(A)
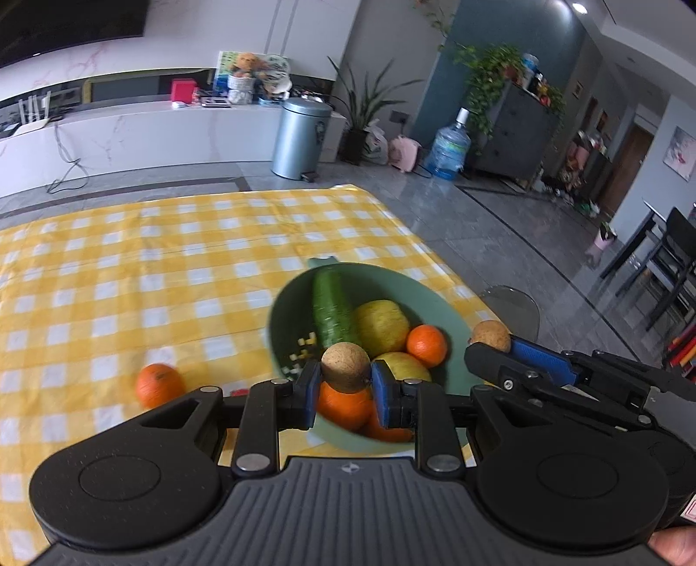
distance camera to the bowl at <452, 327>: 0.33 m
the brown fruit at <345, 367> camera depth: 0.14 m
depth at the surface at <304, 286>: 0.31 m
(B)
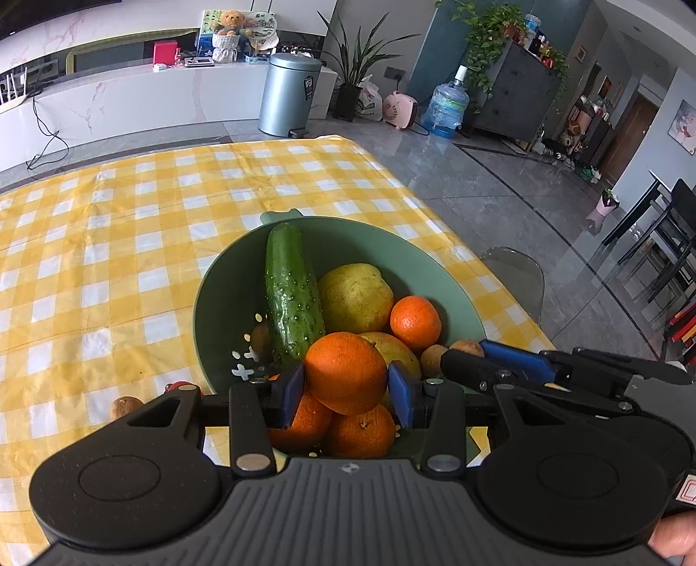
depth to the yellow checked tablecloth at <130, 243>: 0.29 m
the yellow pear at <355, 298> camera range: 0.24 m
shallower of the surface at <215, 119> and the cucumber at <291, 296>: the cucumber at <291, 296>
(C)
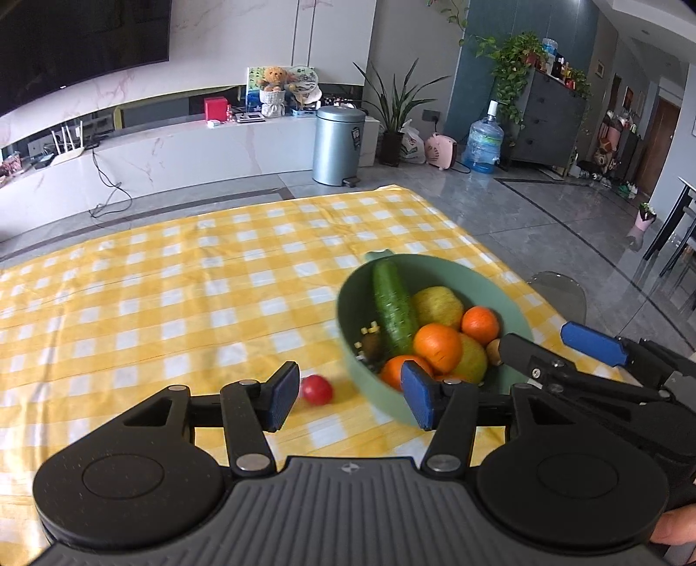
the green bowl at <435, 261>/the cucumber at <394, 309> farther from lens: the green bowl
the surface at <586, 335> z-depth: 0.17 m
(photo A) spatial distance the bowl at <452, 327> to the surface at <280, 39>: 1.91 m
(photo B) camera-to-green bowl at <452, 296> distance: 0.25 m
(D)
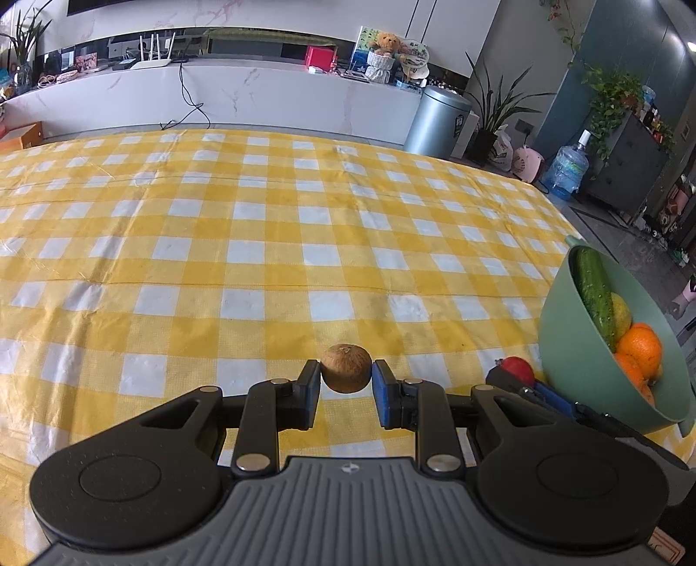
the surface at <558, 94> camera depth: 1.72 m
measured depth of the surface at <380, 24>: 1.33 m
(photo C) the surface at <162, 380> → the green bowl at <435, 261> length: 0.33 m
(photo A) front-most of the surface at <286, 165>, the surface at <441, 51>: the surface at <286, 165>
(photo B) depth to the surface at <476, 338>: 0.23 m
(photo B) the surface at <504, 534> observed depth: 0.04 m
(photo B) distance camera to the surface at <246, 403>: 0.09 m
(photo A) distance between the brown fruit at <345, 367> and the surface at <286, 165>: 1.61 m
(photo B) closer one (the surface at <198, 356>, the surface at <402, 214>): the surface at <198, 356>
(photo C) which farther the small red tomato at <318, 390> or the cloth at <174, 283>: the cloth
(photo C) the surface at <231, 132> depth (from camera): 1.46 m
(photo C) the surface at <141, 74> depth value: 1.18 m
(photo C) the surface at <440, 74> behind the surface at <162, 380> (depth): 1.68 m
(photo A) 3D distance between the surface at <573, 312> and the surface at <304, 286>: 1.70 m
